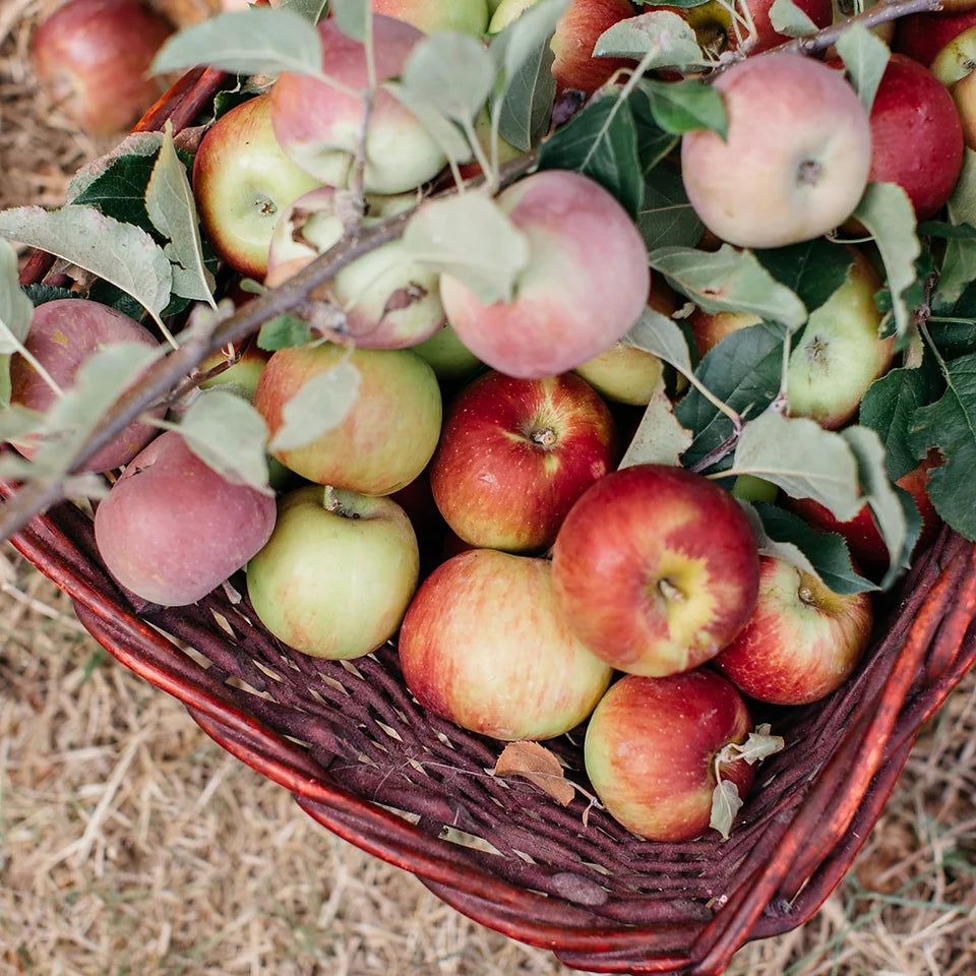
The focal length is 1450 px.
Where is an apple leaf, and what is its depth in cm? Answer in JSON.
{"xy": [178, 224], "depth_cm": 53.9}
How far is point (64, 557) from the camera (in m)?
0.54
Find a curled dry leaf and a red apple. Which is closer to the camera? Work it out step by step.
Curled dry leaf: at (536, 769), depth ≈ 54.8 cm
Red apple: at (656, 568), depth ≈ 48.5 cm
Depths: 48.5 < 54.8
Closer to the camera: red apple
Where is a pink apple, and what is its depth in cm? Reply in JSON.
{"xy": [498, 649], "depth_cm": 53.0}
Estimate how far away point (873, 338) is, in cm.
52.7
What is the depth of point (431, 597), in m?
0.55
